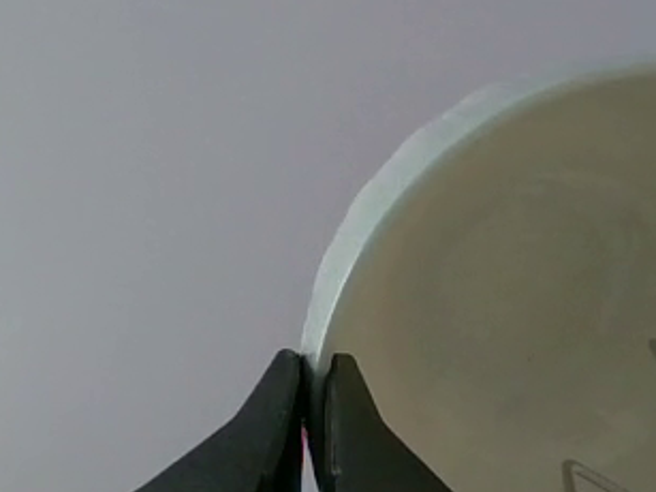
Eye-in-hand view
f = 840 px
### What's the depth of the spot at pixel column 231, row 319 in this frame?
0.550m

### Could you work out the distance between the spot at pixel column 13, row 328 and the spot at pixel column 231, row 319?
0.160m

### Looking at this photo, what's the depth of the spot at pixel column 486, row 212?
0.159m

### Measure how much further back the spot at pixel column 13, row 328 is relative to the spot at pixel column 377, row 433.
0.483m

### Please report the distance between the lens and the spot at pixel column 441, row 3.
0.491m

